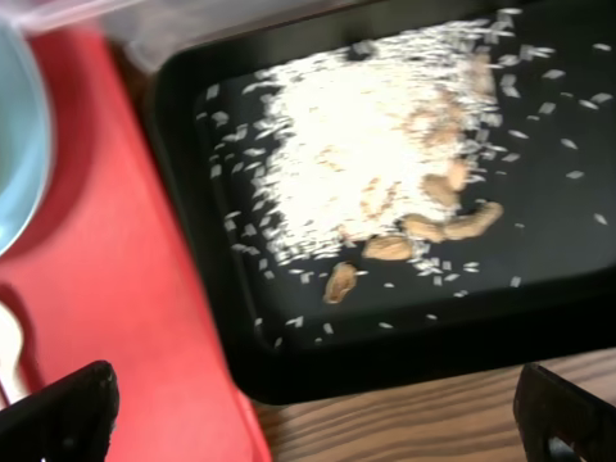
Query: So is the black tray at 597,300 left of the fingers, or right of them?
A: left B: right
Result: B
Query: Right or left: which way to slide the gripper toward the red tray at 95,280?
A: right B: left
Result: B
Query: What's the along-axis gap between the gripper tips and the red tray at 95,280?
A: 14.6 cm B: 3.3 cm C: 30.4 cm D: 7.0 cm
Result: A
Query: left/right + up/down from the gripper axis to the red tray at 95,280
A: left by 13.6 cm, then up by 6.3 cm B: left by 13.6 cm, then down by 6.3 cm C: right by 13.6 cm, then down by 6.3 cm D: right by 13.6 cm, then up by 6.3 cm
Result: B
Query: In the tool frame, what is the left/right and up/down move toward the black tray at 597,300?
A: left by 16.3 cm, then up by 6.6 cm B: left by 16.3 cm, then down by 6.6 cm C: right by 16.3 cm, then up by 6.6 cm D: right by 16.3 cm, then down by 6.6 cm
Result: D
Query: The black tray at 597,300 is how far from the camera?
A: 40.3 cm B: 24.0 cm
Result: B
